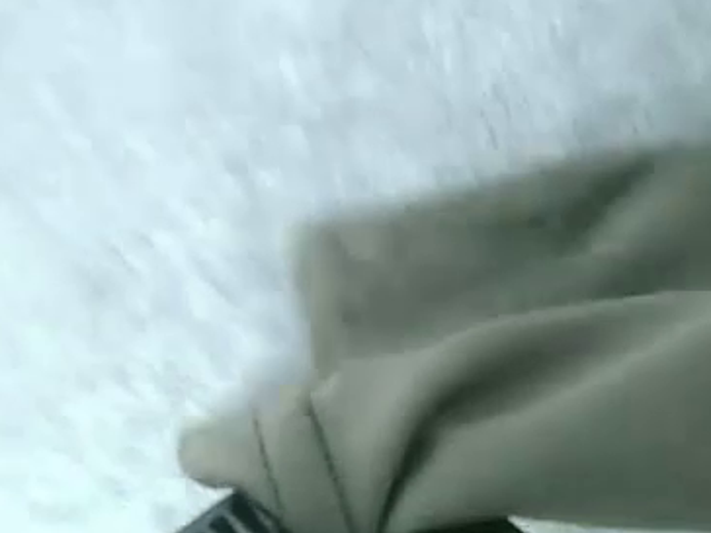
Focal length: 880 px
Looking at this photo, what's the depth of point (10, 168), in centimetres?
About 41.7 centimetres.
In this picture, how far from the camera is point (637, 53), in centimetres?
About 32.2 centimetres.
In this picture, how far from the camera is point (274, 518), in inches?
About 4.7 inches.
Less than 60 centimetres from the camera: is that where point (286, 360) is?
Yes.
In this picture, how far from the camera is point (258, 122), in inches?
About 14.7 inches.
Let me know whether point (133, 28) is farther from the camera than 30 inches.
No.
